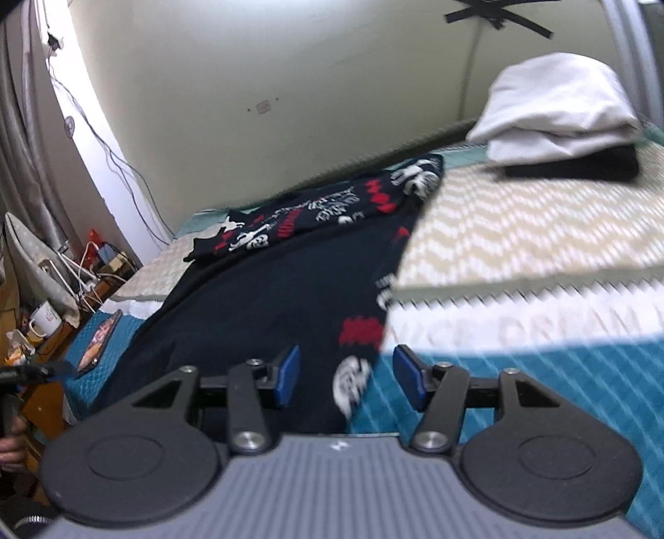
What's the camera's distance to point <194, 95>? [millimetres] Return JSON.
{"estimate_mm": 606}
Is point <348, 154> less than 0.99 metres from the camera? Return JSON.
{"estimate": true}
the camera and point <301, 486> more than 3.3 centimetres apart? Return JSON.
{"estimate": true}
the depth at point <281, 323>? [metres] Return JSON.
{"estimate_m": 0.26}
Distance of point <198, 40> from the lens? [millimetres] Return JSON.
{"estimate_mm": 505}
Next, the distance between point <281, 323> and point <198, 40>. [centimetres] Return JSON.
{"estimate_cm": 70}
